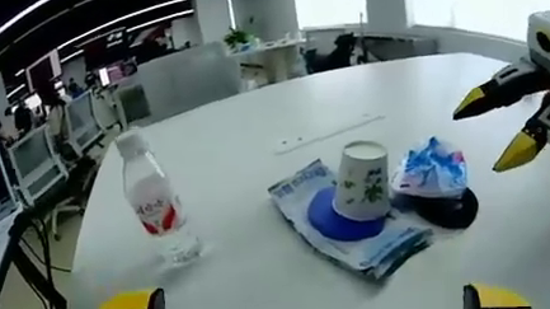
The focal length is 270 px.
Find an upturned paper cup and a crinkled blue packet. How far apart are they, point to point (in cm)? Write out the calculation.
Upturned paper cup: at (362, 182), depth ≈ 29.8 cm
Crinkled blue packet: at (432, 169), depth ≈ 30.8 cm
Difference across the image ≈ 9.5 cm
Depth difference = 30.8 - 29.8 = 1.0 cm
Straight-line distance = sqrt(difference across the image^2 + depth difference^2) = sqrt(9.5^2 + 1.0^2) = 9.6 cm
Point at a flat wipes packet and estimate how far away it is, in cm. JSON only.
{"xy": [371, 252], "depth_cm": 27.8}
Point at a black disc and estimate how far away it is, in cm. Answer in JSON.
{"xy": [451, 211], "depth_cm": 31.5}
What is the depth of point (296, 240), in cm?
32.6
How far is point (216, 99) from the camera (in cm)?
120.0
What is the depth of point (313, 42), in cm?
280.1
